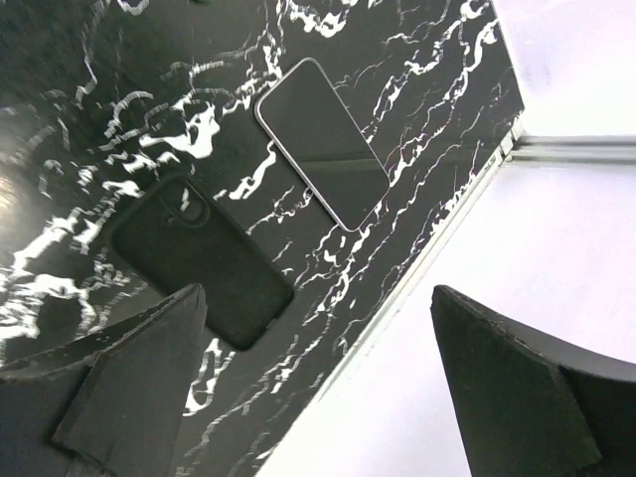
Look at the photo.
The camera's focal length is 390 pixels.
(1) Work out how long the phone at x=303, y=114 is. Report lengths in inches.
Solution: 5.9 in.
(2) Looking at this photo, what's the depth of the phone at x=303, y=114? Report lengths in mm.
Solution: Close to 327 mm.
